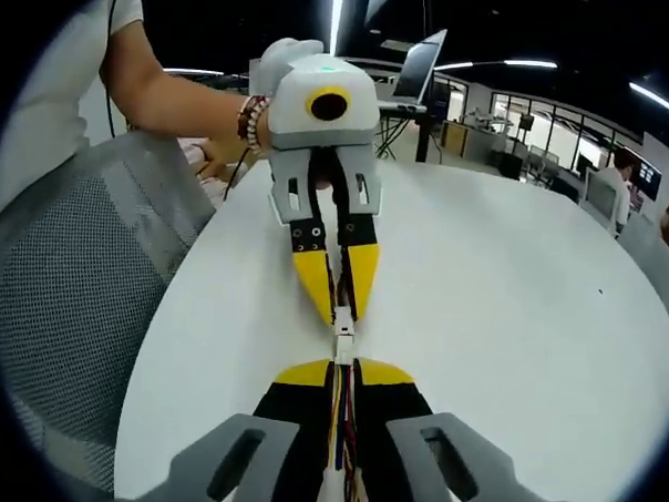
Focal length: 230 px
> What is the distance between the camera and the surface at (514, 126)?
3588 millimeters
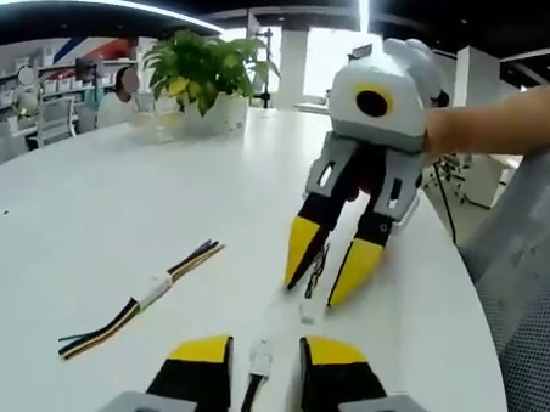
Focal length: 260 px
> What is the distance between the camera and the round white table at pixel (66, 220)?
235 millimeters
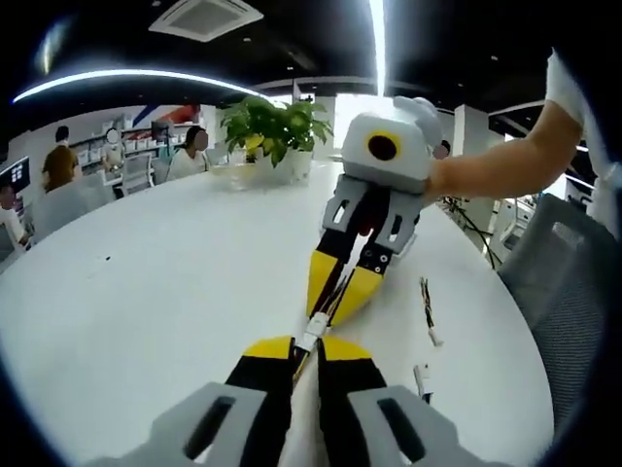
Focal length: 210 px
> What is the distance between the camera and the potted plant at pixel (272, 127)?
542 millimeters
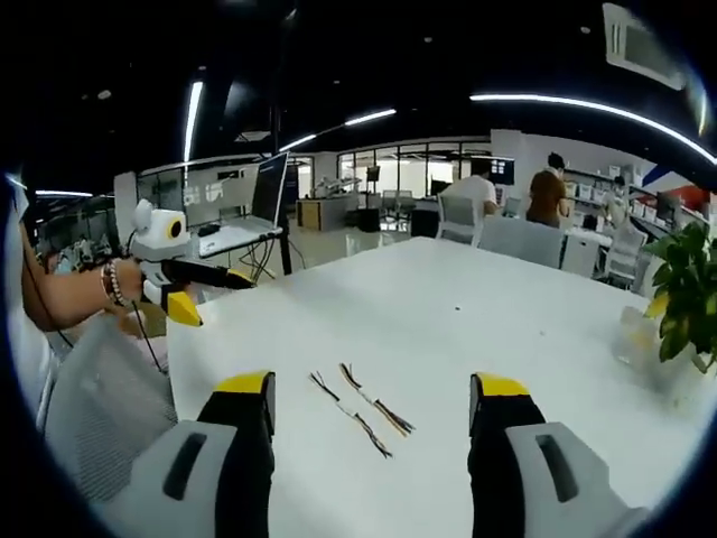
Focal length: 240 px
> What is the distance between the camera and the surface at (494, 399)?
75 millimeters
